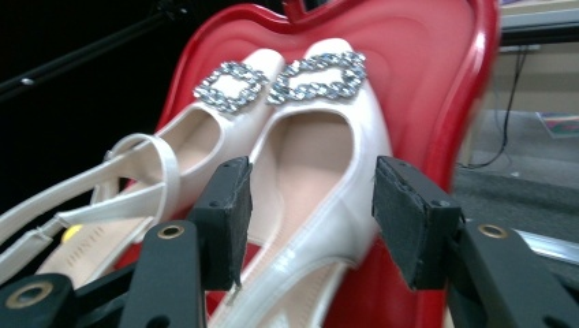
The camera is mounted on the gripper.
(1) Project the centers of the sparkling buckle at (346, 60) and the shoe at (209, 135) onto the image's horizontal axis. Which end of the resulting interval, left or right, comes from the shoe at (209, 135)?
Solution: Left.
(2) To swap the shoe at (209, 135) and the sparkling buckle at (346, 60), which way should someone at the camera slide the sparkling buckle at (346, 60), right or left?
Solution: Left.
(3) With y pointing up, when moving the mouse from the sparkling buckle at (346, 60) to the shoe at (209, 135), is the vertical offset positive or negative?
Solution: Negative.
